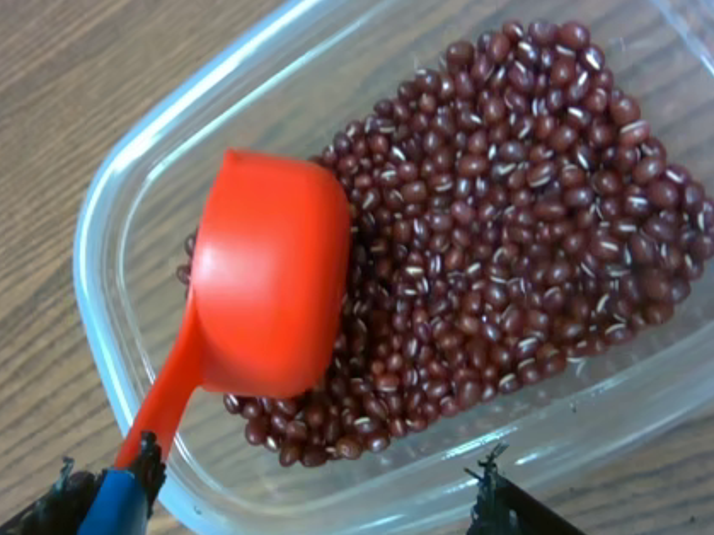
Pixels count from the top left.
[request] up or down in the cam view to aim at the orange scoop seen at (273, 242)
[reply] up
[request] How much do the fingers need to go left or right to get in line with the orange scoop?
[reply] left: 0.007 metres
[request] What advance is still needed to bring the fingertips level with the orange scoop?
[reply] 0.054 metres
